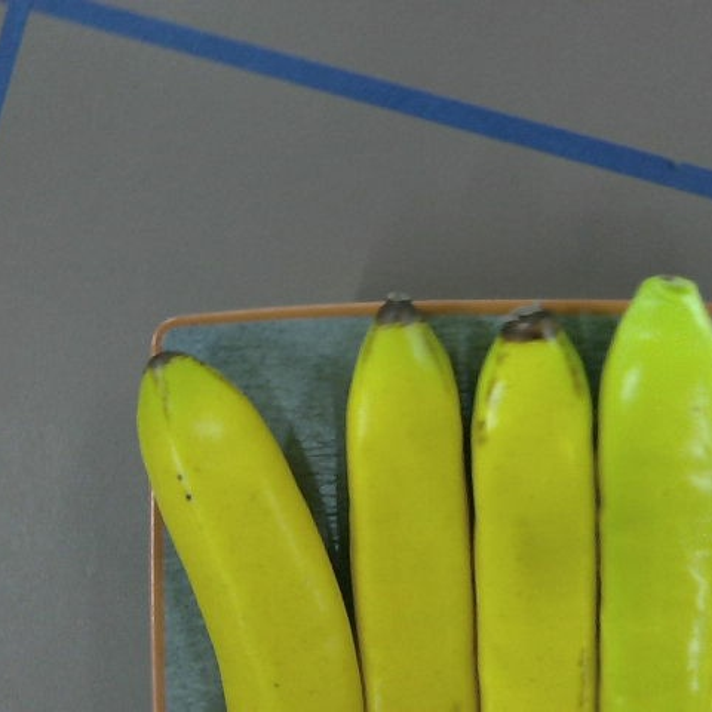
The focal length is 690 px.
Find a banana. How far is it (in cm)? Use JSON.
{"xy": [239, 525], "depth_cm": 19.6}
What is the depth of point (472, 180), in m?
0.26
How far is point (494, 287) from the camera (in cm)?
26.4
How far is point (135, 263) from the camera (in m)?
0.28
